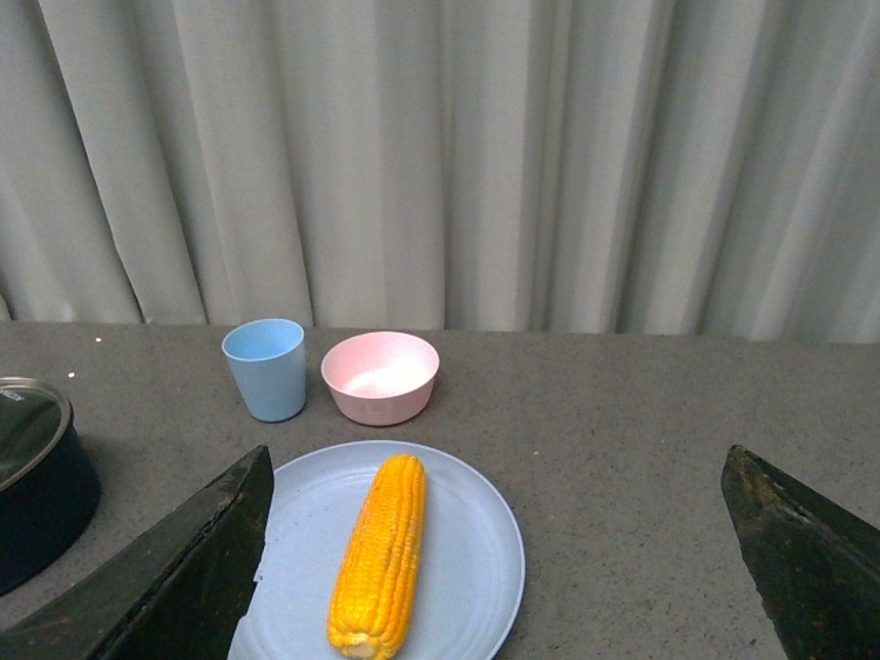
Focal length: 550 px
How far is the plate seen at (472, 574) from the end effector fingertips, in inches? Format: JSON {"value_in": 12.7}
